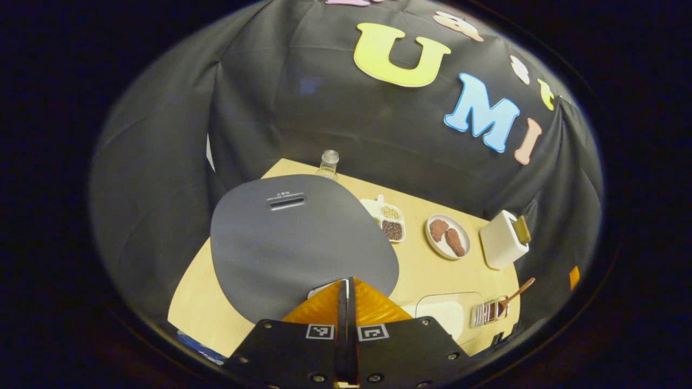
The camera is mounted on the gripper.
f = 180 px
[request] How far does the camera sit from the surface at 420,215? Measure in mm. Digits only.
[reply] 645
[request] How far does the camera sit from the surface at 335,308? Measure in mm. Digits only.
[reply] 92
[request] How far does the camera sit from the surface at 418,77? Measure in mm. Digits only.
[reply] 425
